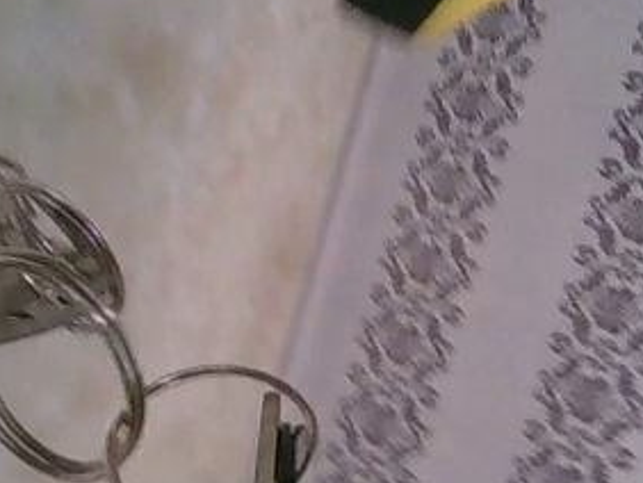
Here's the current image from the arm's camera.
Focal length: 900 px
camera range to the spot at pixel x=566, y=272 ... 60.4 centimetres
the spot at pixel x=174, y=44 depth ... 47.1 centimetres
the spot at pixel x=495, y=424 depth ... 60.4 centimetres
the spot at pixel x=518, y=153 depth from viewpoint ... 63.4 centimetres
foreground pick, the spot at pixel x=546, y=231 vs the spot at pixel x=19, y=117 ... the spot at pixel x=19, y=117
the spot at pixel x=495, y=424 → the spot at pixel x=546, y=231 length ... 13.5 centimetres
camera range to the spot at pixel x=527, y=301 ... 61.1 centimetres
